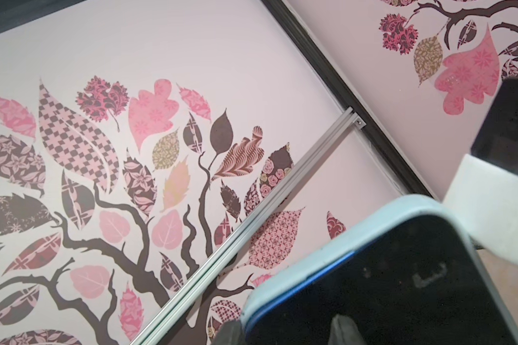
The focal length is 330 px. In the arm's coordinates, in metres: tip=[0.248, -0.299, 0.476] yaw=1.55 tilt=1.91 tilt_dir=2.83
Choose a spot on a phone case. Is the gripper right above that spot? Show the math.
Phone case: pixel (412, 206)
Where the gripper would land: (281, 341)
Error right in the picture: about 0.052 m
Error up in the picture: about 0.000 m
Picture right, in the arm's axes = (cos(yaw), sin(yaw)) = (cos(1.55), sin(1.55)) = (0.021, 1.000)
Picture up, in the arm's axes = (-sin(yaw), cos(yaw)) = (-1.000, 0.021)
Move = error right * picture right + error up * picture up = 0.052 * (0.021, 1.000) + 0.000 * (-1.000, 0.021) = (0.001, 0.052) m
New position = tip + move = (0.248, -0.299) + (0.001, 0.052) = (0.249, -0.247) m
Distance to move = sqrt(0.001^2 + 0.052^2) = 0.052 m
Lined up (within 0.02 m)? 0.052 >= 0.02, so no
